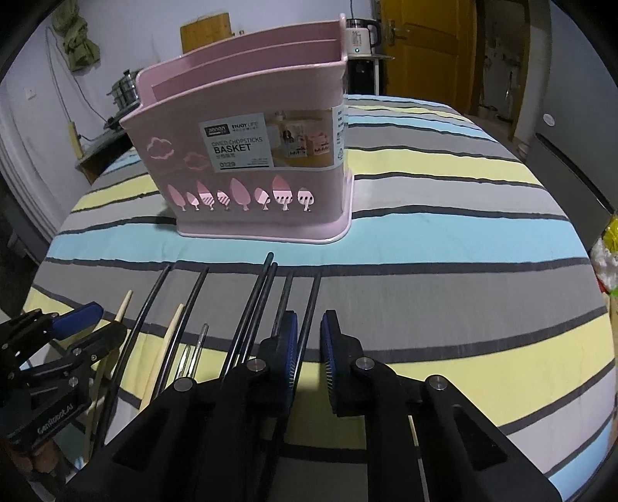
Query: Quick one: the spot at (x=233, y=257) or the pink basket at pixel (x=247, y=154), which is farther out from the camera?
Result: Of the pink basket at pixel (x=247, y=154) and the spot at (x=233, y=257), the one sitting further away is the spot at (x=233, y=257).
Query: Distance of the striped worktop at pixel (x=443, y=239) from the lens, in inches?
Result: From the lens, the striped worktop at pixel (x=443, y=239) is about 5.6 in away.
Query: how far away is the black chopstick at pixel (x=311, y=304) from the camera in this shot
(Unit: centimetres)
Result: The camera sees the black chopstick at pixel (x=311, y=304) at a depth of 13.0 cm.
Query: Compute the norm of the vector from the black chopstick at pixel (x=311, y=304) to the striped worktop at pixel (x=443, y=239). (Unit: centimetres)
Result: The 3D distance between the black chopstick at pixel (x=311, y=304) and the striped worktop at pixel (x=443, y=239) comes to 9.9 cm.
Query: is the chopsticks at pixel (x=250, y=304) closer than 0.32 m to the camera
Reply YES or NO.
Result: YES.
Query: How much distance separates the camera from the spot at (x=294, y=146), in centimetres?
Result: The spot at (x=294, y=146) has a depth from the camera of 10.8 cm.
